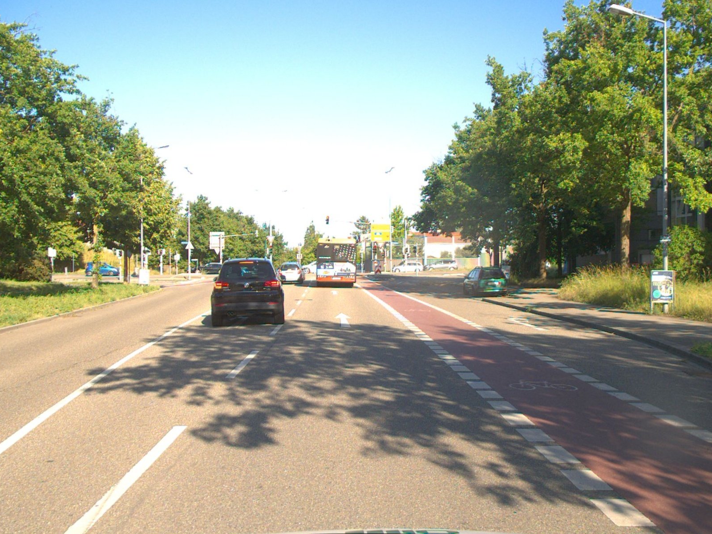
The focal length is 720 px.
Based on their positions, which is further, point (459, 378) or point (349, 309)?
point (349, 309)

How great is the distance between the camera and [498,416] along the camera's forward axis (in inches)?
295

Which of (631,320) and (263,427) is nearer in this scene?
(263,427)

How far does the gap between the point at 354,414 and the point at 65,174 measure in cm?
2159

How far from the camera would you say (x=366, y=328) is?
17420mm

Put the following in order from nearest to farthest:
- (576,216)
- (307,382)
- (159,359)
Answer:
(307,382) < (159,359) < (576,216)

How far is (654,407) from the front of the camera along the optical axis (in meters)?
8.11

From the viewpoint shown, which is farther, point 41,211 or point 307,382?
point 41,211

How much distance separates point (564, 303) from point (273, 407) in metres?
20.8

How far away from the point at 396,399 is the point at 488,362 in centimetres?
352

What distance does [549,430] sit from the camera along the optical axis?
22.7 ft

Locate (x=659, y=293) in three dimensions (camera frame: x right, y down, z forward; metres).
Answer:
(8.90, 0.74, 20.97)

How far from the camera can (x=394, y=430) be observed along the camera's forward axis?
6.86 meters

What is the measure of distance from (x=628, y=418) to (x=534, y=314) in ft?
52.3

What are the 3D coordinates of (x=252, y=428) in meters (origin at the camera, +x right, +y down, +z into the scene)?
(-0.99, 1.47, 6.88)

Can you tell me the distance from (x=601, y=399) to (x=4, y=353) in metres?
11.1

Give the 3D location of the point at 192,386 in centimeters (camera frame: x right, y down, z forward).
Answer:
(-210, 146, 930)

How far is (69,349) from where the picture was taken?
45.9 feet

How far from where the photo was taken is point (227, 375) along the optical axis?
396 inches

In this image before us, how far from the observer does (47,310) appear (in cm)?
2332

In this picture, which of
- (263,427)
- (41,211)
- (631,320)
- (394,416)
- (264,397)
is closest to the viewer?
(263,427)

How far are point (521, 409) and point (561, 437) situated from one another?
1355mm

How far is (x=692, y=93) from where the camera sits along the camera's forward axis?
1084 inches
